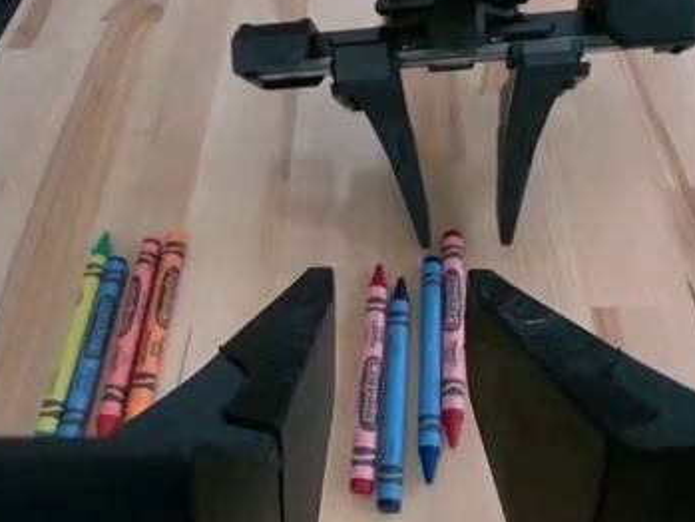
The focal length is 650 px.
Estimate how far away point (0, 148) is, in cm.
33.4
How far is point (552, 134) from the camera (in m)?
0.328
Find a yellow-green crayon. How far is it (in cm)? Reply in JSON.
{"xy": [56, 399], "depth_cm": 24.2}
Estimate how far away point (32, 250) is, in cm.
29.4
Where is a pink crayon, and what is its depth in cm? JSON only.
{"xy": [375, 305], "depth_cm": 26.3}
